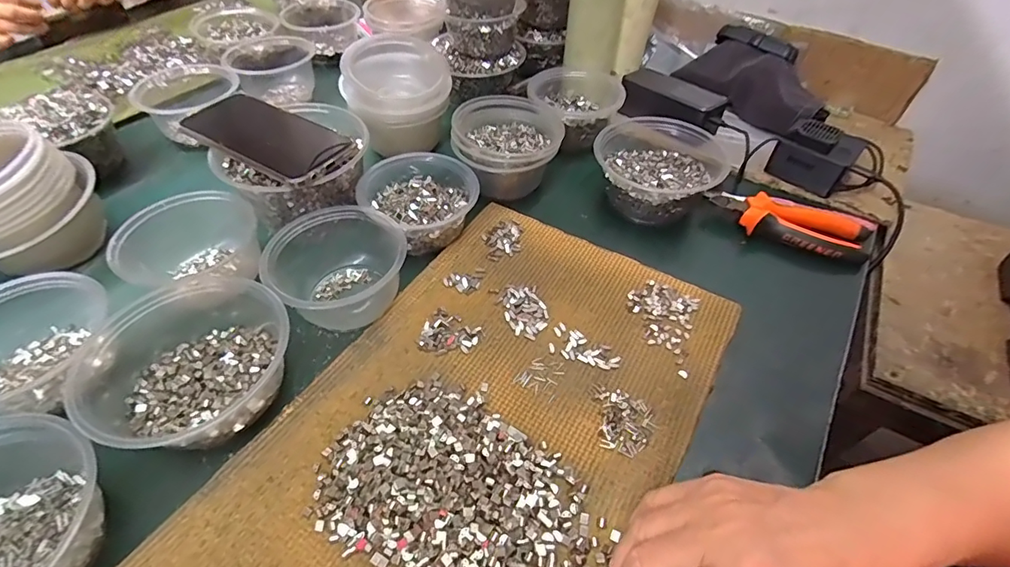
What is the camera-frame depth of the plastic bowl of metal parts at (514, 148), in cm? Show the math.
Edges: (450, 136), (564, 136)
Real size across the line of sight ~ 12.7 cm
Size in the image = 564 - 450 = 114 px
Focal length ~ 480 px
Depth = focal length * real size / size in the image = 480 * 12.7 / 114 = 53.5 cm
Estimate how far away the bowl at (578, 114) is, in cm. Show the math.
Edges: (526, 94), (626, 94)
Real size across the line of sight ~ 12.4 cm
Size in the image = 626 - 526 = 100 px
Depth = focal length * real size / size in the image = 480 * 12.4 / 100 = 59.5 cm
